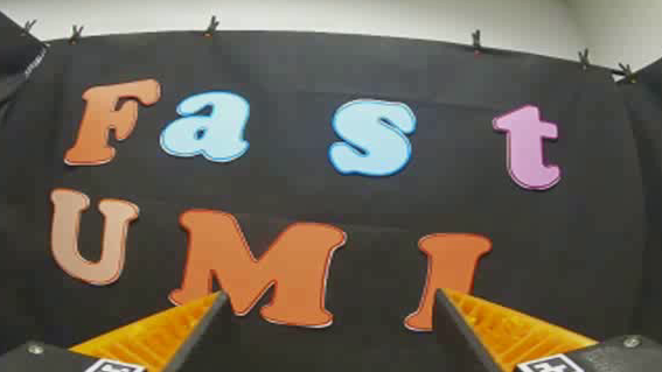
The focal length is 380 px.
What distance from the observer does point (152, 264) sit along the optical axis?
70.3cm

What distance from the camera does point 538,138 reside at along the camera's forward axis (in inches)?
31.03

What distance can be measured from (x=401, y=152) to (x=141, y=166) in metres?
0.550

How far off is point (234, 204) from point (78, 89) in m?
0.563

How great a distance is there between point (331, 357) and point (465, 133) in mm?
596

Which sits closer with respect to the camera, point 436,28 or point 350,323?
point 350,323

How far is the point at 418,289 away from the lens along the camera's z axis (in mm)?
703

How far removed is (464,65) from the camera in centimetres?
84.0

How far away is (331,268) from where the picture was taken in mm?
708

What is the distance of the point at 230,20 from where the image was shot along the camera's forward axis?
1.778 metres

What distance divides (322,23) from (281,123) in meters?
1.342

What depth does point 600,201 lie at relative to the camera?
0.749m

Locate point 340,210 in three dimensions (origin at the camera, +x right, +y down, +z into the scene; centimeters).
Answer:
(1.8, 5.4, 73.4)

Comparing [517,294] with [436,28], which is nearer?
[517,294]

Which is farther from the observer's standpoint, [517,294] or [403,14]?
[403,14]

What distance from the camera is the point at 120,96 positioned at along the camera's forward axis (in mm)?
789

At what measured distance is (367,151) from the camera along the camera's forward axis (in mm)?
765

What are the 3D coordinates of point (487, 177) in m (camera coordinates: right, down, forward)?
(0.328, -0.016, 0.757)

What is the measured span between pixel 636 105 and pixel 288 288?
104.5 centimetres

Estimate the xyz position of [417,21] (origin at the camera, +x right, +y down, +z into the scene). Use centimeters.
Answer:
(48.4, -104.7, 191.1)

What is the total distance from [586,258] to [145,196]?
97.7cm
